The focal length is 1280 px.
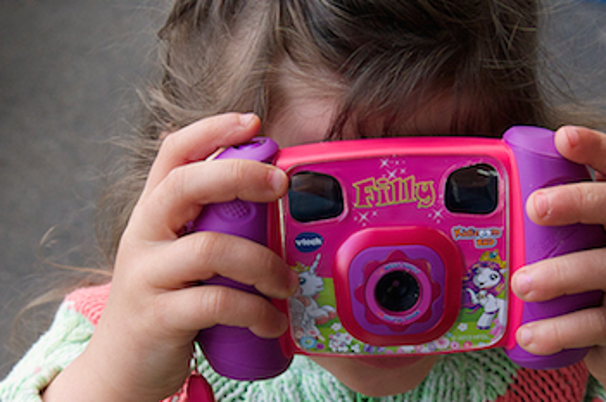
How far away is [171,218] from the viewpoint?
949 mm

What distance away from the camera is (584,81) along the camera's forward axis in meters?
1.47

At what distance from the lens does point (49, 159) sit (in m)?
3.72

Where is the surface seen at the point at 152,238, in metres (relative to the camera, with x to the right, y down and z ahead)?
(-0.11, 0.03, 0.97)

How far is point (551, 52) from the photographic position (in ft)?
4.26

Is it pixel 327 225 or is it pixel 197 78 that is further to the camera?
pixel 197 78

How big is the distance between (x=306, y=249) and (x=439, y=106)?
18cm

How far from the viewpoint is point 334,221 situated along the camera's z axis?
37.8 inches

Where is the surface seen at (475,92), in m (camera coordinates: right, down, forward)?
(0.15, -0.09, 1.09)

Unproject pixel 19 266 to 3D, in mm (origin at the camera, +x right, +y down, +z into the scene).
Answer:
(-741, 173, 3348)

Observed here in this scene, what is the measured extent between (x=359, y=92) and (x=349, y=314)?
0.61ft

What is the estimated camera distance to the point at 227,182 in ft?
3.02

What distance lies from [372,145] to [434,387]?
0.31m

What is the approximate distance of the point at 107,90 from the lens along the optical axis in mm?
4016

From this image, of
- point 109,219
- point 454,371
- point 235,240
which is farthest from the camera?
point 109,219

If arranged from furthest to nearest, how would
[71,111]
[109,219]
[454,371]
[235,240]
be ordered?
[71,111] → [109,219] → [454,371] → [235,240]

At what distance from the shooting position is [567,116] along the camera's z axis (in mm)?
1263

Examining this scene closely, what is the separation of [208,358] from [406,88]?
0.89ft

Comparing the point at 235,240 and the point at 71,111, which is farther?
the point at 71,111

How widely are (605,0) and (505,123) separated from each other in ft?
4.37

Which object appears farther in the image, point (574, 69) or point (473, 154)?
point (574, 69)

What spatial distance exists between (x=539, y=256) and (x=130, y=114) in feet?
2.68

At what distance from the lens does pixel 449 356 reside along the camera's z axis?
117 cm
